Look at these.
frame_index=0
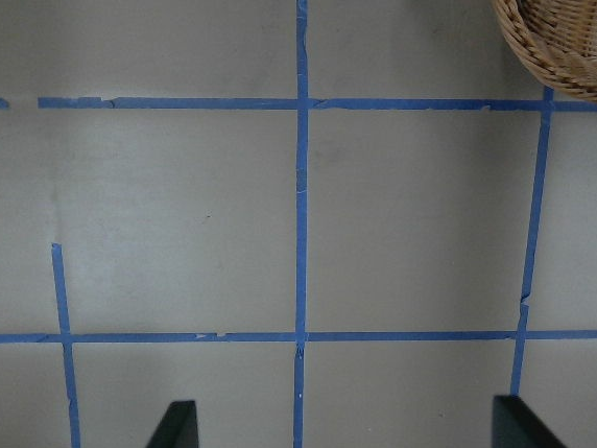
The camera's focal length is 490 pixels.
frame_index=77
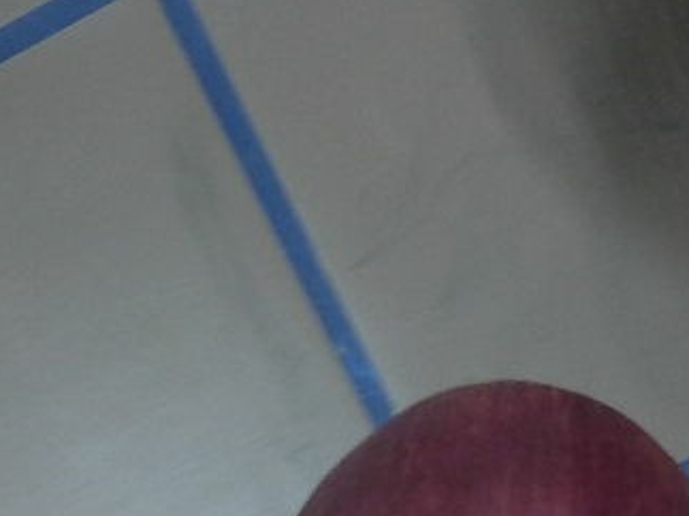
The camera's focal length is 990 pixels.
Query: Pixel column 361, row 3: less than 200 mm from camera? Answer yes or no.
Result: No.
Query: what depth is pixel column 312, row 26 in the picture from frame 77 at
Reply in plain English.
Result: About 332 mm.
